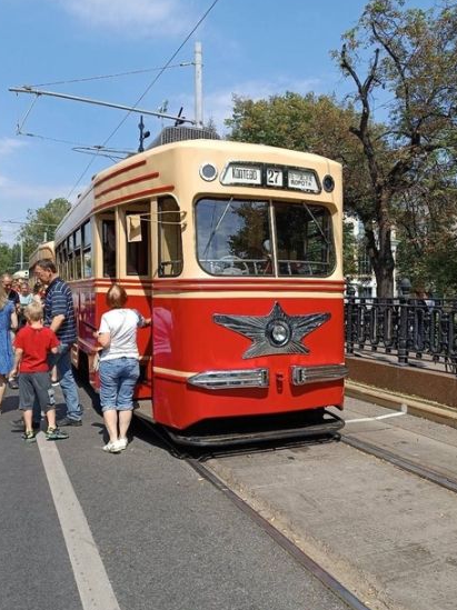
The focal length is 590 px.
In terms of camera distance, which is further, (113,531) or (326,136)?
(326,136)

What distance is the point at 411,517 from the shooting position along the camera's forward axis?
4.40 m

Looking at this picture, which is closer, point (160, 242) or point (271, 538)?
point (271, 538)

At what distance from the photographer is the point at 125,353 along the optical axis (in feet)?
19.9

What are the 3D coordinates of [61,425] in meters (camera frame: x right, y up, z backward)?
(-2.03, -1.46, -7.23)

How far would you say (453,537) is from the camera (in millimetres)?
4061

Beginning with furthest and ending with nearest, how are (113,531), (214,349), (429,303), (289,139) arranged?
1. (289,139)
2. (429,303)
3. (214,349)
4. (113,531)

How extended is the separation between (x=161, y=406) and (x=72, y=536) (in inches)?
77.3

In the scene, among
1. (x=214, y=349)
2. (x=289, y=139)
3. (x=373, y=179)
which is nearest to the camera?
(x=214, y=349)

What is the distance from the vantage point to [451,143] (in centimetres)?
1474

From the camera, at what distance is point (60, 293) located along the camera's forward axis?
701cm

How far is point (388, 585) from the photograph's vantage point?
11.2 feet

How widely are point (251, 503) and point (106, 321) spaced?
238 cm

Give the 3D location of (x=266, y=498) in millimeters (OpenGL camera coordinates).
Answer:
(303, -1545, -4739)

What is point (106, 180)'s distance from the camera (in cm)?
718

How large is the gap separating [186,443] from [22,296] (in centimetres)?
857

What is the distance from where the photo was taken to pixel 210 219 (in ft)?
18.6

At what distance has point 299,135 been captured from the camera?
80.3 ft

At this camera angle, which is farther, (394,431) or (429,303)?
(429,303)

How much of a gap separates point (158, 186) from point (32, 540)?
3.41m

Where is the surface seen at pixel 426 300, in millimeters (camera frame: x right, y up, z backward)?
(2886, 66, -8551)

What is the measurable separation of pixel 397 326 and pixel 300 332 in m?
3.41

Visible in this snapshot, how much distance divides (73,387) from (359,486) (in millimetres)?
3848
